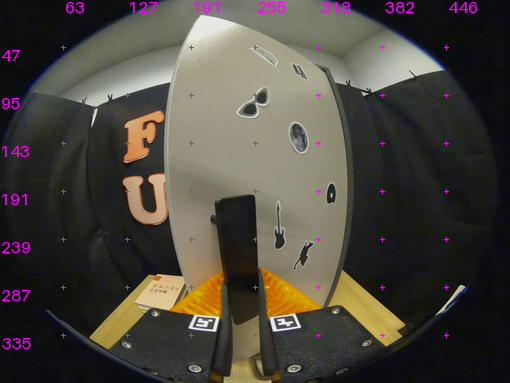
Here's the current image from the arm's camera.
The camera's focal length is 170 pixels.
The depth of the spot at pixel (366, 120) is 33.5 inches.
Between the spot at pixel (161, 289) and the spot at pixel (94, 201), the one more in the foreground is the spot at pixel (161, 289).
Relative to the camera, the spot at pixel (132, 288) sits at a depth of 28.6 inches.
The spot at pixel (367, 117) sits 33.4 inches from the camera.
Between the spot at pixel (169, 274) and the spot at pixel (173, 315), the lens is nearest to the spot at pixel (173, 315).
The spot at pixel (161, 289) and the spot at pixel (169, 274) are 14.2 inches apart.
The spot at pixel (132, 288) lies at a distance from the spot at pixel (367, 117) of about 76.5 inches.
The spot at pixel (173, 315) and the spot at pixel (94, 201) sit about 42.5 inches from each other.
